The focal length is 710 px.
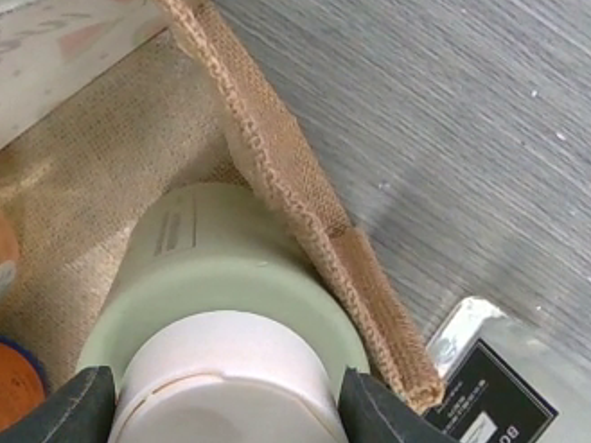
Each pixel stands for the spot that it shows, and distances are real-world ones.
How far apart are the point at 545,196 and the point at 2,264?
229 millimetres

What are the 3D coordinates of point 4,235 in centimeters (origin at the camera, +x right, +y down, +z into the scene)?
(-11.8, 0.6, 27.9)

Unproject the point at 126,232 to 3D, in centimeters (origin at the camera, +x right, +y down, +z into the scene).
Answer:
(-7.4, 0.5, 30.6)

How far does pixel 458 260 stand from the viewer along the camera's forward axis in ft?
1.039

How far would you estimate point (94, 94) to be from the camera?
297 mm

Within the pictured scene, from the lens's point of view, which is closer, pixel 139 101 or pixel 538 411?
pixel 538 411

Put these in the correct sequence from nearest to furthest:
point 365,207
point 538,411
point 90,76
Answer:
point 538,411 < point 90,76 < point 365,207

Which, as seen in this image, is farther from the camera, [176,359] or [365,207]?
[365,207]

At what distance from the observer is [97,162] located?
301 mm

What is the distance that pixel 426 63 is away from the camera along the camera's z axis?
30.4 centimetres

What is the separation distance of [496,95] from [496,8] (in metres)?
0.035

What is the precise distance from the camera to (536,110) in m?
0.309

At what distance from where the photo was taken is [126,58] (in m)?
0.295

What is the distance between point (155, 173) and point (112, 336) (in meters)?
0.163

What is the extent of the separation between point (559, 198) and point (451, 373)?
0.093 m

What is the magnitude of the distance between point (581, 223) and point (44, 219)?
0.234 meters

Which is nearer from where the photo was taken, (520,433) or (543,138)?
(520,433)

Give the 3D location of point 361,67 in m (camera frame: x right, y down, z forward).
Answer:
(0.027, -0.063, 0.302)

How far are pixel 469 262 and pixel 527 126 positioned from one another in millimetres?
62

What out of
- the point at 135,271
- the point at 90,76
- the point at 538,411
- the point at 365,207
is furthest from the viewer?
the point at 365,207

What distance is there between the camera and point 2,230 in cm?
28.1

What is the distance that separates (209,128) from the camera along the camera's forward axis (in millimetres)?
303

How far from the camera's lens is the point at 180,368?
12.2 centimetres
